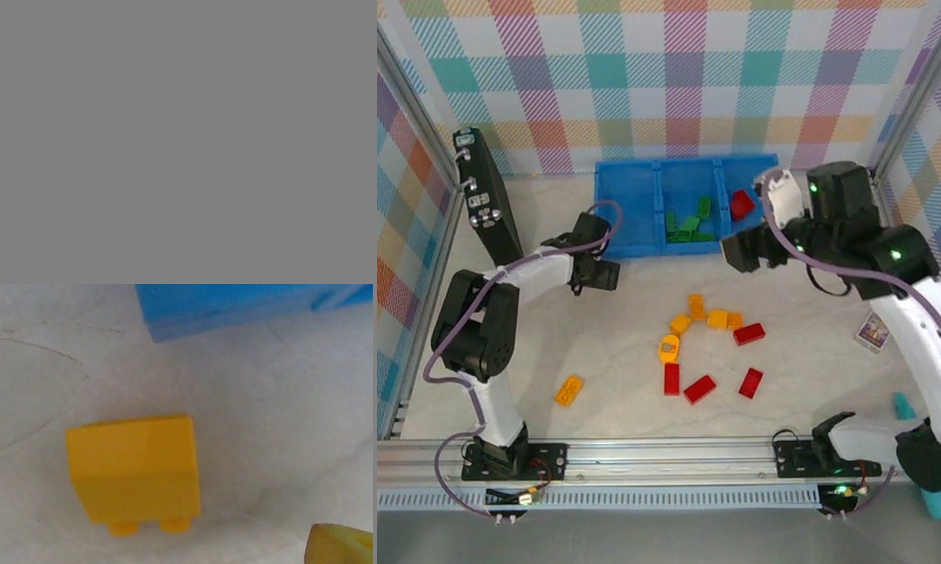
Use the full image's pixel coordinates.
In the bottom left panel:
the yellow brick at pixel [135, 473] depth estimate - 3.9 inches
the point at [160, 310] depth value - 2.7 inches
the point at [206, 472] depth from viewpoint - 4.9 inches
